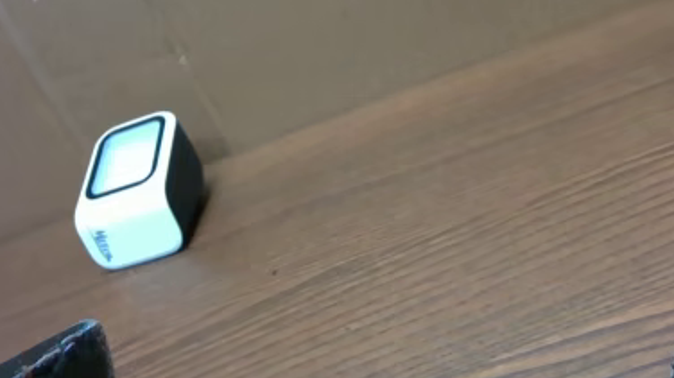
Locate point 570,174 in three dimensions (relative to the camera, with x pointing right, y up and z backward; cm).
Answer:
(16.7, 1.0, -40.2)

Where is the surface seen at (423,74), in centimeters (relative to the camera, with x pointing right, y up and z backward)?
(9.6, 12.6, -62.5)

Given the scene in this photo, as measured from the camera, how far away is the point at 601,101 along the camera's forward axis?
0.463 m

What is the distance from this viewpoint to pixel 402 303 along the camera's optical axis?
36.8 cm

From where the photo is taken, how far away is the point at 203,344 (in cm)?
41.4

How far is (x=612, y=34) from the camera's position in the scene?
0.551m

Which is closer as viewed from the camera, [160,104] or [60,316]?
[60,316]

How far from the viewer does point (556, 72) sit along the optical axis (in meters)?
0.530

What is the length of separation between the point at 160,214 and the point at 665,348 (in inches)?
15.43

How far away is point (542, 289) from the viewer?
331 millimetres

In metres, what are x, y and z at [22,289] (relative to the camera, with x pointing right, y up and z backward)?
(-0.299, -0.094, -0.593)

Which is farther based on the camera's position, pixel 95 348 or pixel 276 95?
pixel 276 95

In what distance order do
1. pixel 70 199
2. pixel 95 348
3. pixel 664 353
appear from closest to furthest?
1. pixel 95 348
2. pixel 664 353
3. pixel 70 199

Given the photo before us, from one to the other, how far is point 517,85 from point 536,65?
4.1 centimetres

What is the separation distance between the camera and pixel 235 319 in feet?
1.382

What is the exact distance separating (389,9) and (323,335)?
0.355 m

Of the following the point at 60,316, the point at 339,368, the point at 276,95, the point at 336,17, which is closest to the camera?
the point at 339,368

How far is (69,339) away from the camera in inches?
3.59

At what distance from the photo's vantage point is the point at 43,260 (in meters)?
0.630

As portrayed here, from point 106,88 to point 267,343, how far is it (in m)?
0.375

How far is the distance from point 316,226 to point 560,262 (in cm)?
20.2

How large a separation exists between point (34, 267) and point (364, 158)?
0.355m

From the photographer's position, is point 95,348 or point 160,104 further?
point 160,104
